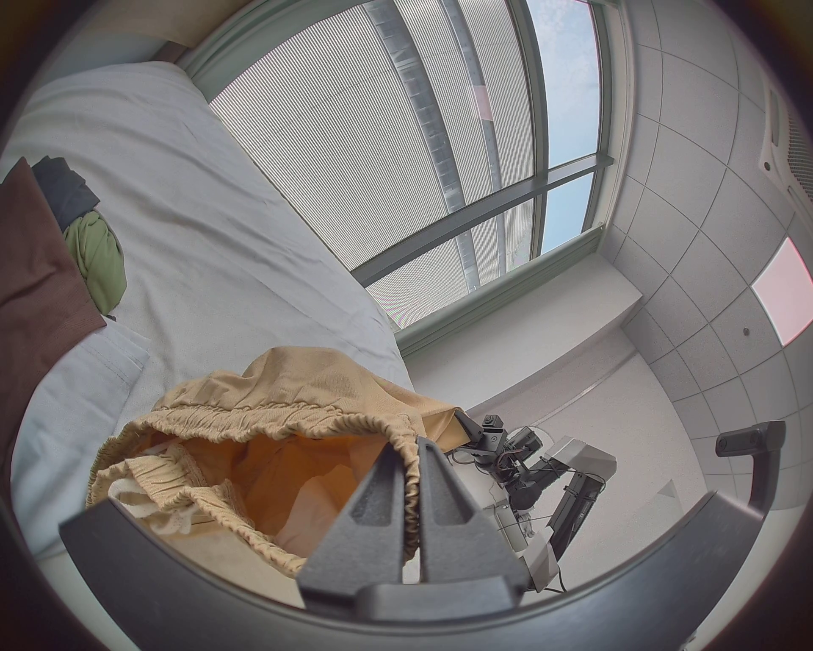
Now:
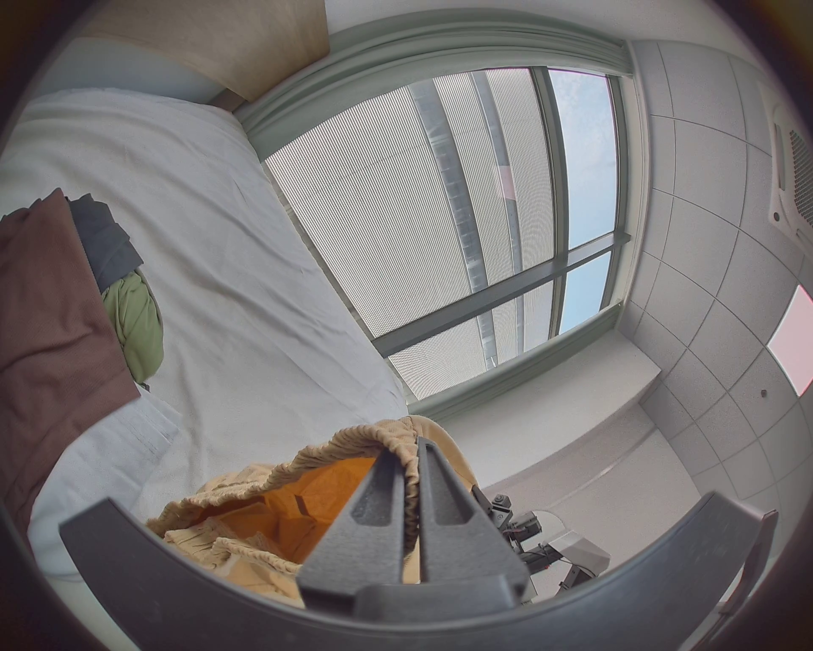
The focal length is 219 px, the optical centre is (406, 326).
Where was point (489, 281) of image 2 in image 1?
[467, 202]
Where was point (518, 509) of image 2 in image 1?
[510, 427]
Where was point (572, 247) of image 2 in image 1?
[552, 166]
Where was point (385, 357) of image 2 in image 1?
[365, 286]
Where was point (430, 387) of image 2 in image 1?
[413, 312]
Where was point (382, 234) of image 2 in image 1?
[348, 157]
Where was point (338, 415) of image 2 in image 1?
[321, 337]
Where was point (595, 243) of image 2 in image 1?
[577, 163]
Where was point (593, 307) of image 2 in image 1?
[575, 227]
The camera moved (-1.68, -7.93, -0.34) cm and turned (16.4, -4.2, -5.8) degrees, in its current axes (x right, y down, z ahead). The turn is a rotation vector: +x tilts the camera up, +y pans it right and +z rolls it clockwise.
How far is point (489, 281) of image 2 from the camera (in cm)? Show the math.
Match in image 1: (467, 202)
Lens distortion: too large to triangulate
Depth ≈ 158.8 cm
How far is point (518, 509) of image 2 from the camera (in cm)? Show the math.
Match in image 1: (510, 427)
Lens distortion: too large to triangulate
Depth ≈ 173.7 cm
